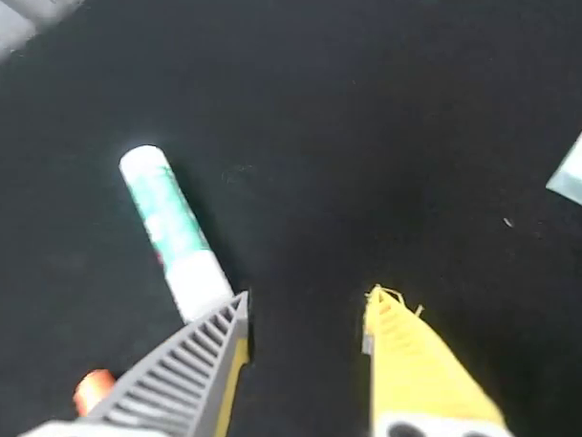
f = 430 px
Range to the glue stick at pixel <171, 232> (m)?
0.169
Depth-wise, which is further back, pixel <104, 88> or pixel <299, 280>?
pixel <104, 88>
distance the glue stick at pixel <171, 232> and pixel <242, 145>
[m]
0.058
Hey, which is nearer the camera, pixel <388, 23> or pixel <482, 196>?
pixel <482, 196>
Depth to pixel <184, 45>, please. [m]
0.233
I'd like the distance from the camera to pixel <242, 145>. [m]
0.204
